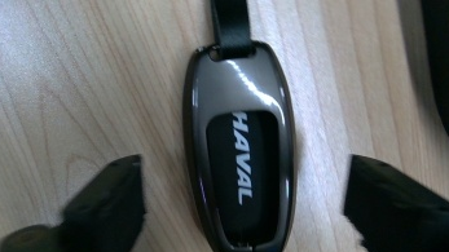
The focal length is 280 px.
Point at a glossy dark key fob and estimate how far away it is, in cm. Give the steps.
Position in the image: (237, 109)
Endpoints: (186, 159), (293, 152)
Span in pixels = √((293 − 186)² + (159 − 152)²) = 107 px
Real span ≈ 4.1 cm
Depth = focal length × real span / span in pixels = 280 × 4.1 / 107 = 10.7 cm
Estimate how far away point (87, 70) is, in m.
0.107
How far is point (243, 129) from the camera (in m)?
0.107
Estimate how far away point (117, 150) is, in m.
0.115
